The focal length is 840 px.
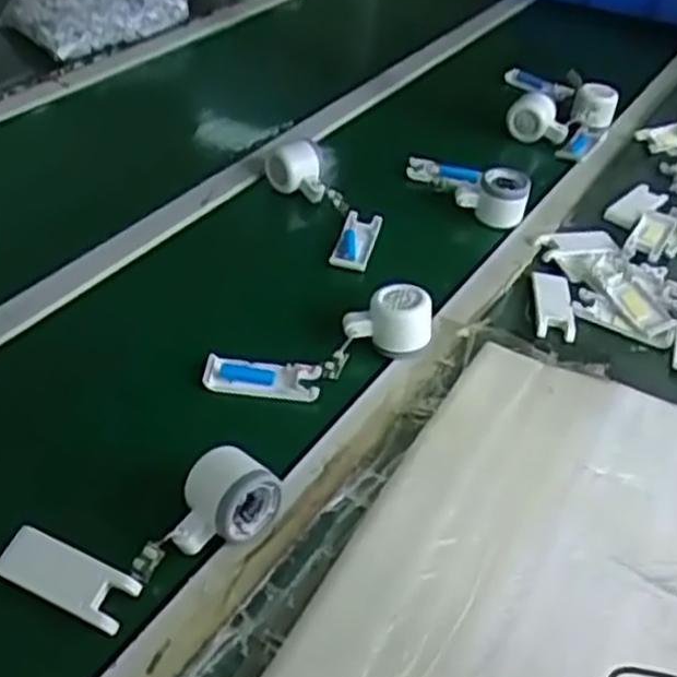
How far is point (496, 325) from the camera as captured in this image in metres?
0.87

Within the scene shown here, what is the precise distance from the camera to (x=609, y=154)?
3.911 feet

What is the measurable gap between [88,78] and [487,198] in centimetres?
61.5

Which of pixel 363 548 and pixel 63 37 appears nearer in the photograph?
pixel 363 548

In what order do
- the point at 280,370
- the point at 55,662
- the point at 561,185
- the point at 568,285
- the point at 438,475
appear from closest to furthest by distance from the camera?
the point at 55,662
the point at 438,475
the point at 280,370
the point at 568,285
the point at 561,185

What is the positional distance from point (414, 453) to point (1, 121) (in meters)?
0.75

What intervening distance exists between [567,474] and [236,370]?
1.004 ft

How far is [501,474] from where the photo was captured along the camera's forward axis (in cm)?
72.3

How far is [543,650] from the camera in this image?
60.2cm

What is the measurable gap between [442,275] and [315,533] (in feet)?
1.78

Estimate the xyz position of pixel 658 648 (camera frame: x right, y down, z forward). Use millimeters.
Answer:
(230, 223, 614)

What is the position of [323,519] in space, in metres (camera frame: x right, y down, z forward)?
(-0.012, 0.142, 0.666)

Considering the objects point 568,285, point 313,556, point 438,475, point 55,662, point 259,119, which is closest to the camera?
point 55,662

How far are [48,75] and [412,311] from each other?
72.3cm

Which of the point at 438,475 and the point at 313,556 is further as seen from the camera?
the point at 438,475

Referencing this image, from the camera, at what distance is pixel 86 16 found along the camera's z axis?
125.2cm

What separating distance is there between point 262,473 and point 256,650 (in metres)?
0.12

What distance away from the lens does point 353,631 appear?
597mm

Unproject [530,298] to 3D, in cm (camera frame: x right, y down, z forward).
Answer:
(20.6, -4.3, 91.1)

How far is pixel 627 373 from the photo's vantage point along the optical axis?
834mm

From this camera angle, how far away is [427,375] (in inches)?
31.52

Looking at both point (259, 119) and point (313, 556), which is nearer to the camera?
point (313, 556)

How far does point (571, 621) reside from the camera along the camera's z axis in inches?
24.53
